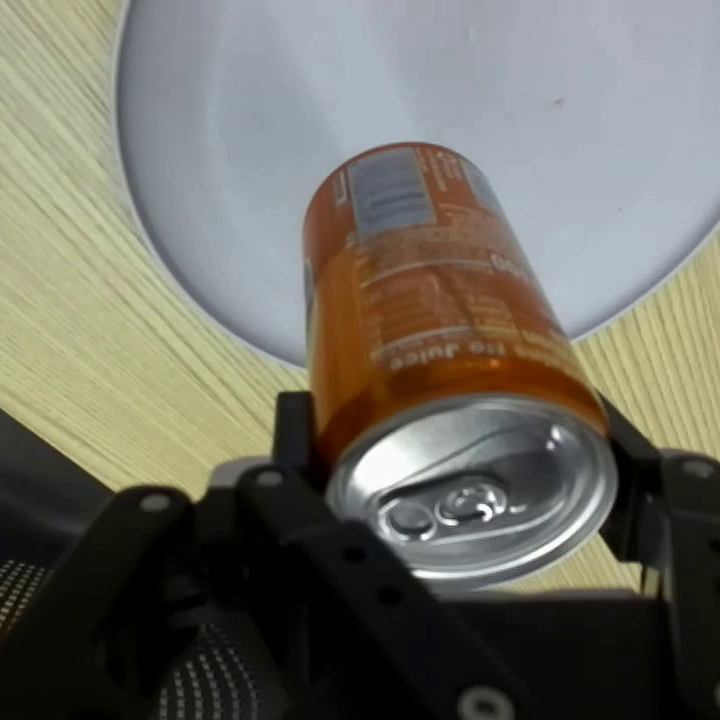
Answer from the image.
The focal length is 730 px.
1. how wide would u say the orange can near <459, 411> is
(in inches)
Best guess: 2.0 in.
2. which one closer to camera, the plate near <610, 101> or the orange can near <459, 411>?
The orange can, by the look of it.
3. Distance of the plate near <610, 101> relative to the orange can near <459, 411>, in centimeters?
About 23.1 cm apart.
